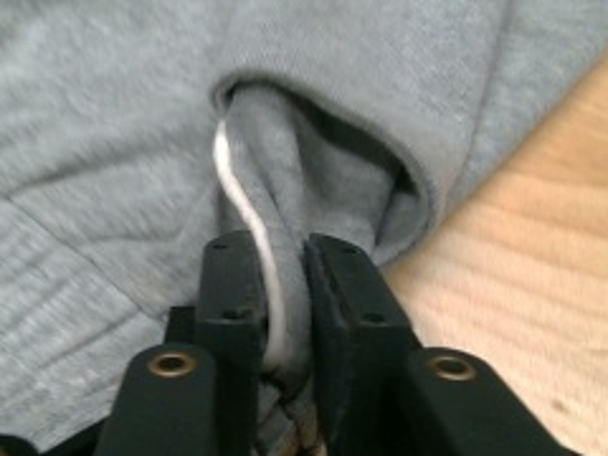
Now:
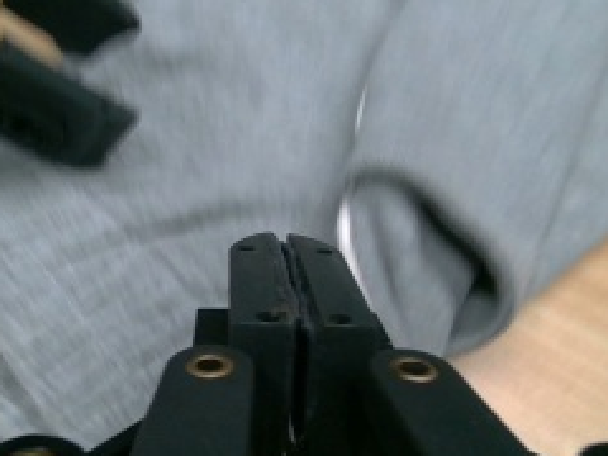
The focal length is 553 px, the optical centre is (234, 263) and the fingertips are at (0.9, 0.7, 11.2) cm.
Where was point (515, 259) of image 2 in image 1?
[437, 153]
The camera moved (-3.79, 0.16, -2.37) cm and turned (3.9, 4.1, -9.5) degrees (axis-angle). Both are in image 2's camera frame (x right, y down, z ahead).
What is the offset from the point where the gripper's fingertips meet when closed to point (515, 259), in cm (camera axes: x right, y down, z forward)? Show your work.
Same point in image 1: (437, 153)
Lens distortion: small
With the camera's turn undone = (437, 153) rotated by (-3.9, -4.1, 9.5) degrees = (403, 224)
Disparity in x = 403 - 515 = -112 px
Pixels from centre = 403 - 234 = 169 px
Depth = (focal length * move right - pixels from centre * move ahead) / disparity = (553 * (-3.79) - 169 * (-2.37)) / (-112) = (-2095.87 - (-400.53)) / (-112) = -1695.34 / (-112) = 15.1 cm
Right of the camera = (x - centre x) * depth / focal length = (515 - 234) * 15.1 / 553 = 7.7 cm
Down from the camera = (y - centre y) * depth / focal length = (259 - 263) * 15.1 / 553 = -0.1 cm
From the fingertips = (right, down, depth) - fingertips = (7.7, -0.1, 15.1) - (0.9, 0.7, 11.2) = (6.8, -0.8, 3.9) cm
Between the fingers? no
